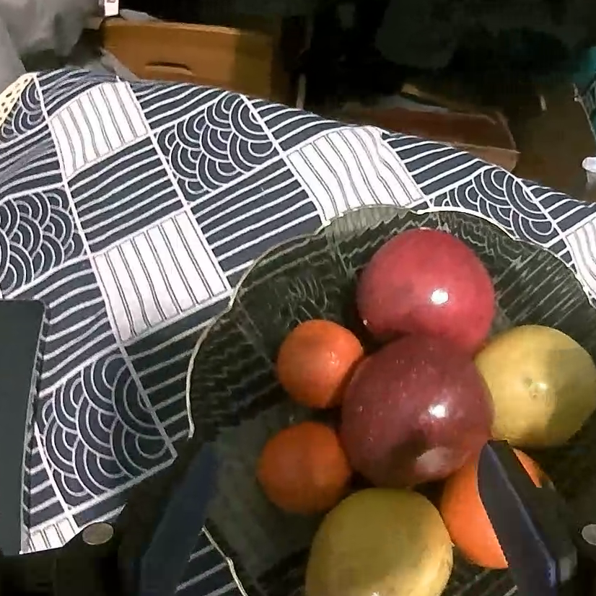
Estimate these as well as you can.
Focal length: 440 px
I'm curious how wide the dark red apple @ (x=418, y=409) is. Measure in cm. 6.6 cm.
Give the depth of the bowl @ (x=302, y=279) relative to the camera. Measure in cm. 26.5 cm.
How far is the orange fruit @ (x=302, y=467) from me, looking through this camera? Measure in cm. 19.0 cm.
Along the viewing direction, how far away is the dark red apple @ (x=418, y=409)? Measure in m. 0.174 m.
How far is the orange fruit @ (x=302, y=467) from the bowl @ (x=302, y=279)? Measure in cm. 11.8 cm.
